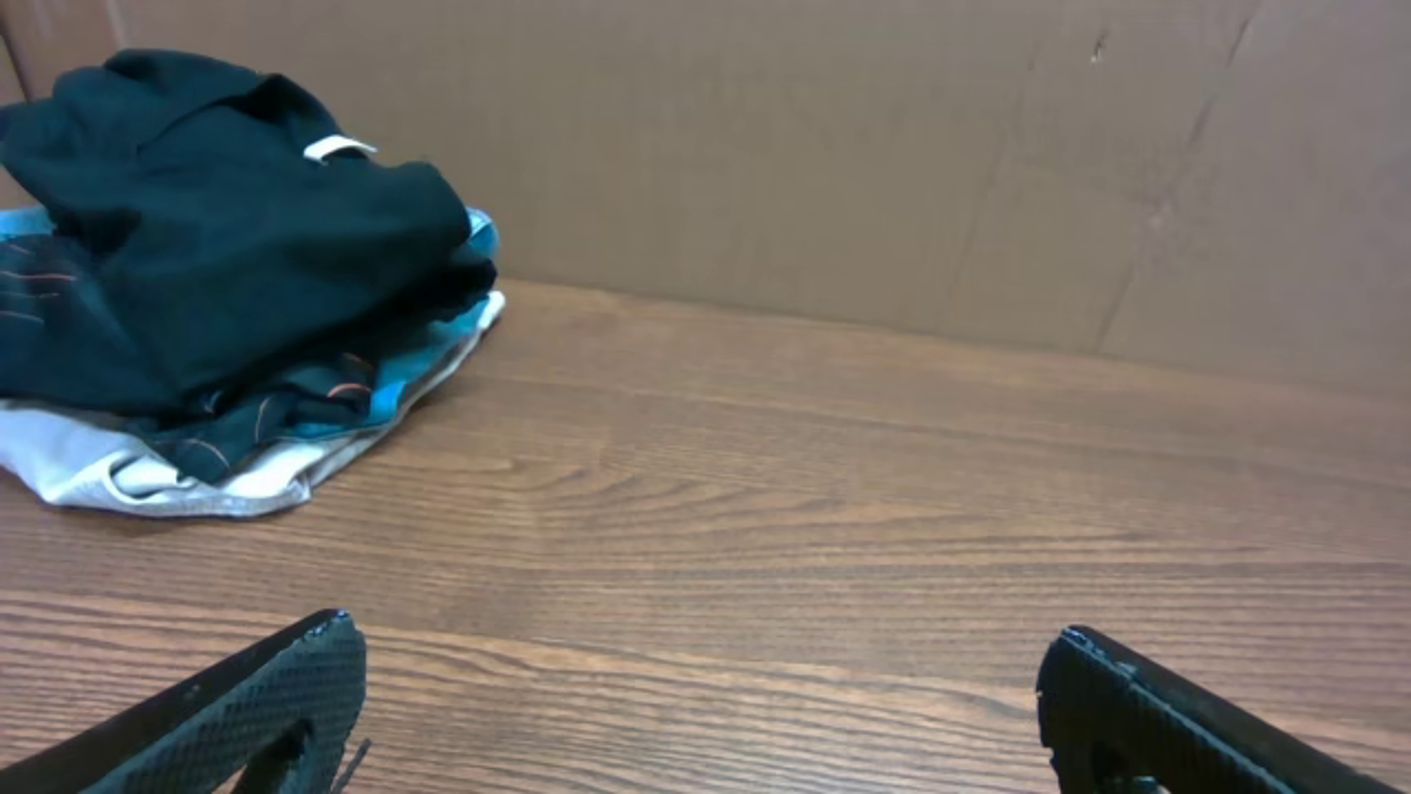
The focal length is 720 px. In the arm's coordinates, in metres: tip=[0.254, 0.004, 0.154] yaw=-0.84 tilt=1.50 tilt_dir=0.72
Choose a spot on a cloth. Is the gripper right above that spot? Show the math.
Cloth: at (237, 256)
Where the gripper would land: below the picture
Error right in the picture: about -0.197 m
Error up in the picture: about 0.228 m
Picture right, in the arm's axes = (cos(yaw), sin(yaw)) = (cos(-0.84), sin(-0.84)) = (0.667, -0.745)
Picture up, in the arm's axes = (-sin(yaw), cos(yaw)) = (0.745, 0.667)
Move = error right * picture right + error up * picture up = -0.197 * (0.667, -0.745) + 0.228 * (0.745, 0.667) = (0.038, 0.299) m
Target = tip + move = (0.254, 0.004) + (0.038, 0.299) = (0.292, 0.303) m
Distance to move = sqrt(0.038^2 + 0.299^2) = 0.301 m
Lined up (within 0.02 m)? 0.301 >= 0.02, so no
